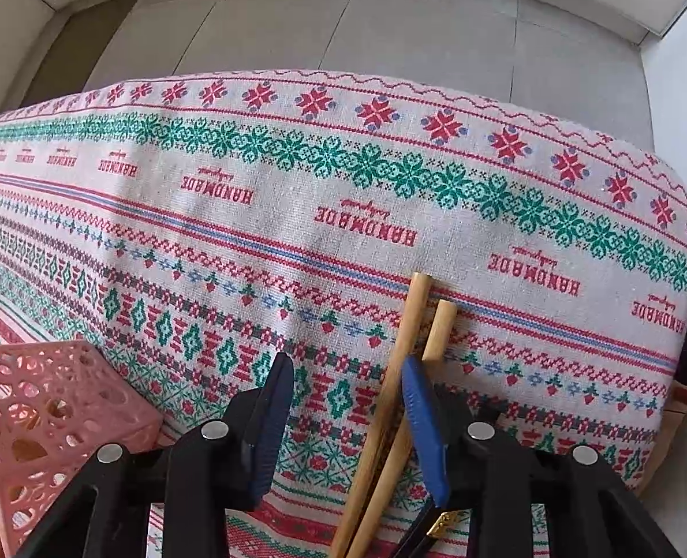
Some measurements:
With the spot at pixel column 459, row 330 set to zero depth, the spot at pixel column 171, row 379 sits at 2.0 cm.
Taking depth into account, the spot at pixel column 486, row 36 and the spot at pixel column 250, row 274 are 57.9 cm apart.
From where the picture was taken, the spot at pixel column 619, row 239 is about 11.8 cm away.
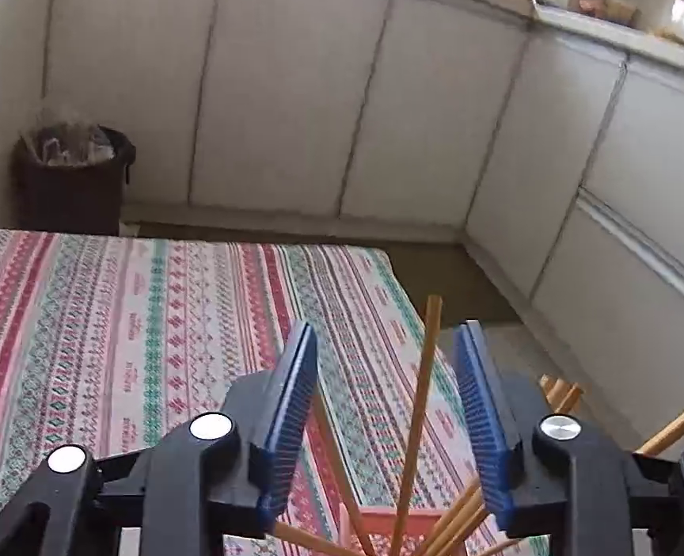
With the spot at pixel column 590, row 495 set to zero depth, the spot at pixel column 458, row 287 sits at 124.8 cm.
Taking depth into account, the spot at pixel column 550, row 83 and the spot at pixel column 458, row 287 are 59.6 cm apart.
From where the picture was taken, the spot at pixel column 550, row 83 is about 106.1 cm away.
